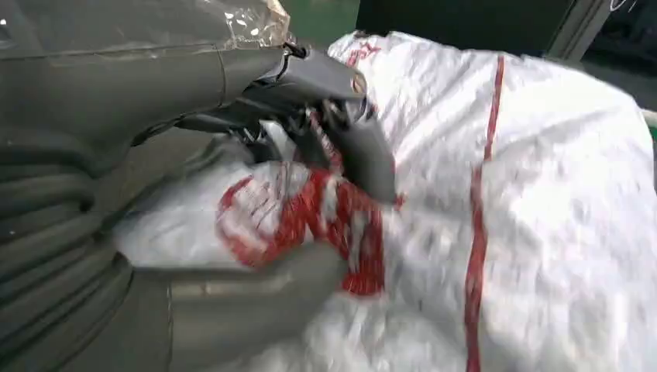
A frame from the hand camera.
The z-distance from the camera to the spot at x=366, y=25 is 11.2 inches.
